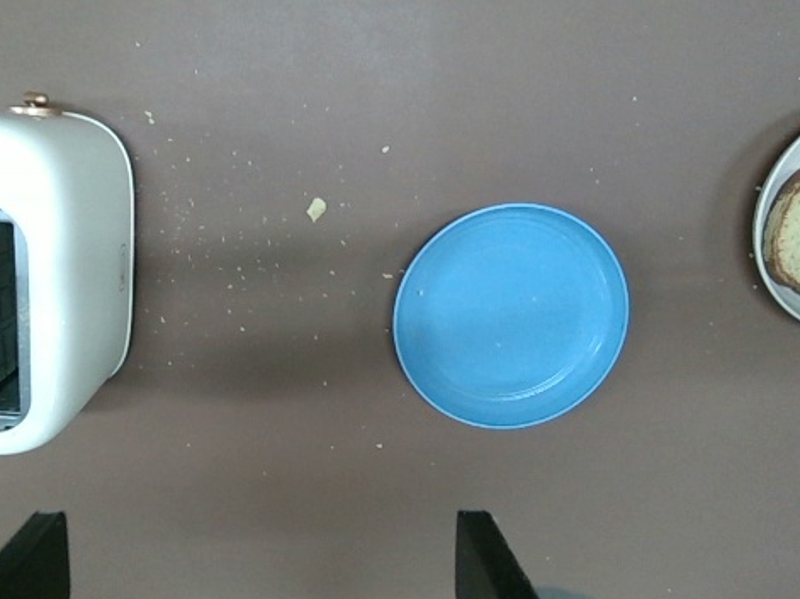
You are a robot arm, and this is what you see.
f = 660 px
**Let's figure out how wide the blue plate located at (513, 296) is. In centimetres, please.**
approx. 19.8 cm

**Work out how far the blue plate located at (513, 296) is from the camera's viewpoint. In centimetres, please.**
approx. 56.4 cm

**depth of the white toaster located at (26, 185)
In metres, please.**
approx. 0.392 m

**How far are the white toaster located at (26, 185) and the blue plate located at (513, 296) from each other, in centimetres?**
approx. 39.2 cm

